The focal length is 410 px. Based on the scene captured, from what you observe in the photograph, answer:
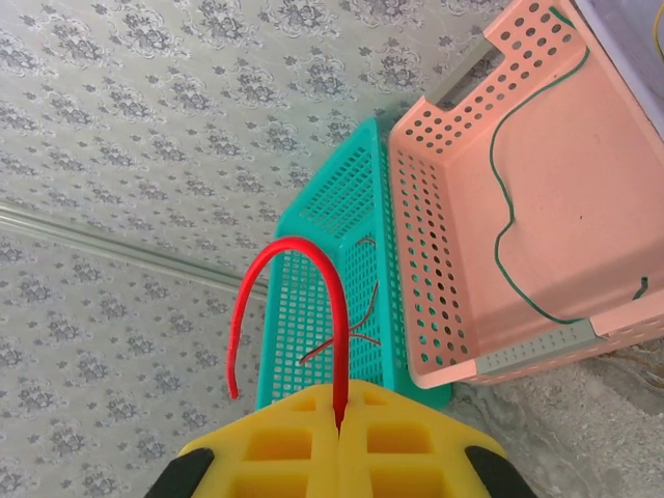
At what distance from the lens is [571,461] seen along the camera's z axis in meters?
0.278

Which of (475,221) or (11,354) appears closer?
(475,221)

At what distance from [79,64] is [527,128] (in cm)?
51.2

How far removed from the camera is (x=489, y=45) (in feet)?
1.235

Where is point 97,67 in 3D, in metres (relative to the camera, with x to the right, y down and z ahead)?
(-0.284, -0.218, 0.482)

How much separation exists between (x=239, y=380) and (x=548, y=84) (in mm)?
746

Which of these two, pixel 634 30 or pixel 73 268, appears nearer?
pixel 634 30

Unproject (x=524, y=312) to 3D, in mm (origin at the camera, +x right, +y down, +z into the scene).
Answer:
(161, 53, 341)

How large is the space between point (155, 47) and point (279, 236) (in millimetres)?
300

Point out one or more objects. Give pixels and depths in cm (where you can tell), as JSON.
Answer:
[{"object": "red cable", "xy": [323, 260]}, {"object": "teal basket", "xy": [312, 312], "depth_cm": 58.6}, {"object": "pink basket", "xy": [436, 208], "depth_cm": 44.3}, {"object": "thin green cable", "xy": [498, 239]}]

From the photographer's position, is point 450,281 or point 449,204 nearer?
point 450,281

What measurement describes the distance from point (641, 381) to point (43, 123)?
2.375 ft

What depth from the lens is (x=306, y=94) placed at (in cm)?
50.4

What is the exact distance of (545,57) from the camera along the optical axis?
379mm

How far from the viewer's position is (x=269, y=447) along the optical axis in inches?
2.84

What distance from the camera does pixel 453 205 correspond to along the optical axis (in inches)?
17.92

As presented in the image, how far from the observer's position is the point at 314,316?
1.913ft

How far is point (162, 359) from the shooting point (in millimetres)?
777
